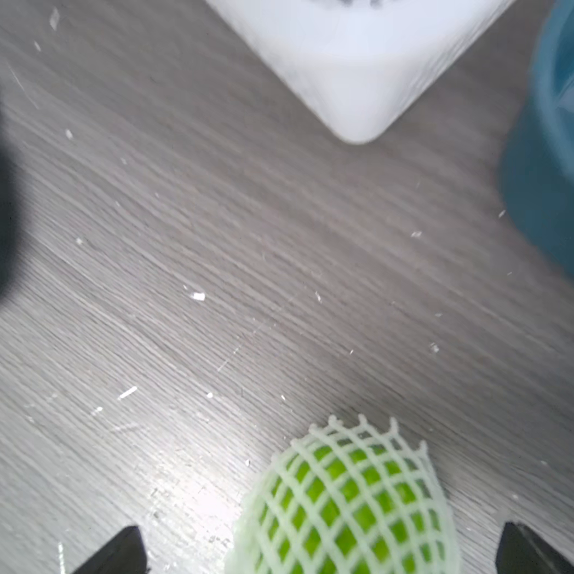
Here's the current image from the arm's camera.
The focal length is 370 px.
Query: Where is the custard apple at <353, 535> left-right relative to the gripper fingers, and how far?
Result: Right 0.006 metres
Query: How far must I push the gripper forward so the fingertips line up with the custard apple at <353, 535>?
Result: 0.016 metres
